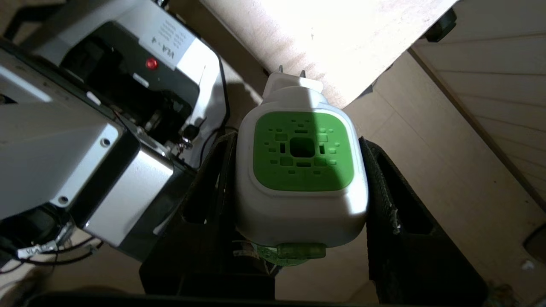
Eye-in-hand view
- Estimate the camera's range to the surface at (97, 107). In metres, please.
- Approximately 0.353 metres
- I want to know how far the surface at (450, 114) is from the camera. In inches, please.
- Approximately 42.8 inches
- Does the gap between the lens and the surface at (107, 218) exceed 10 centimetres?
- Yes
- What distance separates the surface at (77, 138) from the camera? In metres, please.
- Approximately 0.305 metres
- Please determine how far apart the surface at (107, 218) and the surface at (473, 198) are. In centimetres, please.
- Approximately 138.3 centimetres
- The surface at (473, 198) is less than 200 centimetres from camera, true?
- Yes
